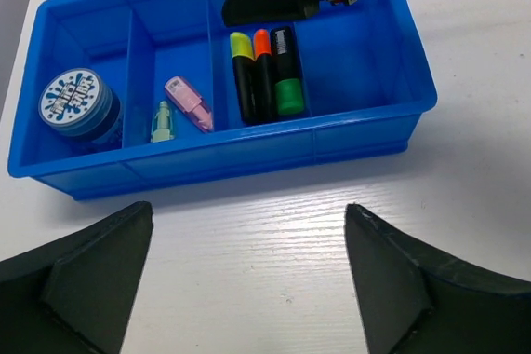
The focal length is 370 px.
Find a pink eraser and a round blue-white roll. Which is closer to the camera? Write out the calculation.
Pink eraser: at (180, 91), depth: about 38.2 cm
Round blue-white roll: at (79, 105), depth: about 32.5 cm
Depths: 32.5 < 38.2
Closer to the camera: round blue-white roll
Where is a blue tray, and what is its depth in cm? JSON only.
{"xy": [146, 31], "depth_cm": 40.9}
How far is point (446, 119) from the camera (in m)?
0.342
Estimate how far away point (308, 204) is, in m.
0.334
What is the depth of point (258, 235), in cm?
33.0
